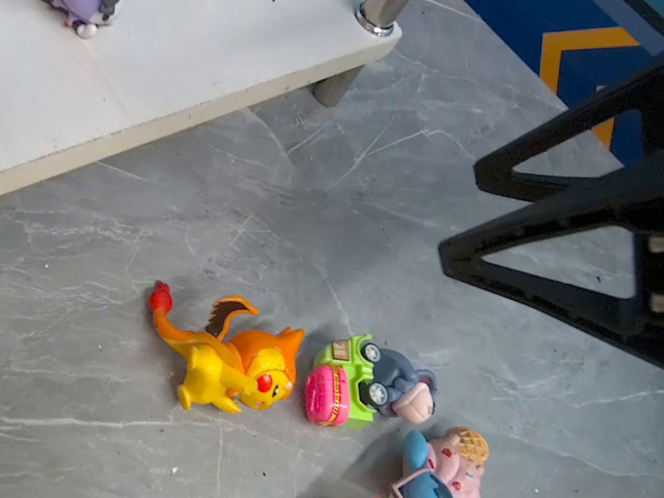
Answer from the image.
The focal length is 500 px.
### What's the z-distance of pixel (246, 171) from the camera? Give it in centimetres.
36.0 centimetres

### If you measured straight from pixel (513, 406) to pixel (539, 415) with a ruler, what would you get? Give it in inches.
0.9 inches

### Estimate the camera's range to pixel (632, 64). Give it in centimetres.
69.3 centimetres

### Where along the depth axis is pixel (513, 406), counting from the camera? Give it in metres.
0.384 metres

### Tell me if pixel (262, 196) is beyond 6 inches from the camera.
Yes

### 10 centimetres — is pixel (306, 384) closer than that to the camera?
No

